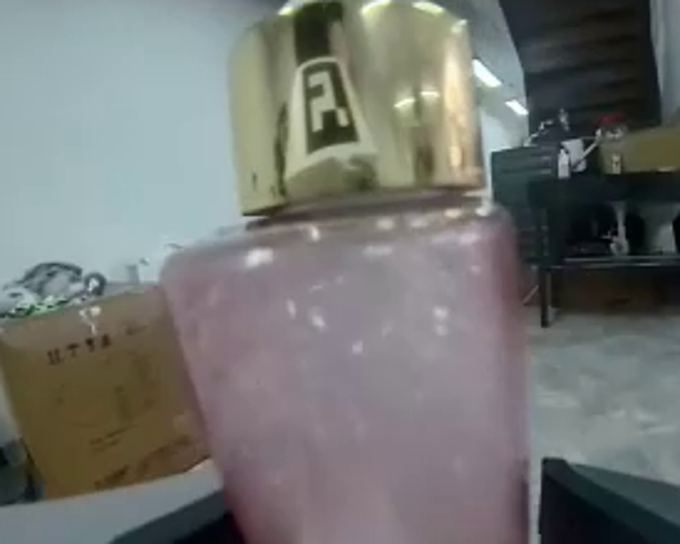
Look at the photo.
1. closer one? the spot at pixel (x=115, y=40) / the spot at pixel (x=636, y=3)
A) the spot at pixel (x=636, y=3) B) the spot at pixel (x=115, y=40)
B
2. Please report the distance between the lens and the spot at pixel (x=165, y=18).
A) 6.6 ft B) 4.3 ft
A
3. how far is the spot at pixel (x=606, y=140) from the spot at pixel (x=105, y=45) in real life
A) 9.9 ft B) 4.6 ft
A
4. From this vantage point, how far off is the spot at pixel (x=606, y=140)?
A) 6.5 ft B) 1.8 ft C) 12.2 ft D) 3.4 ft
A
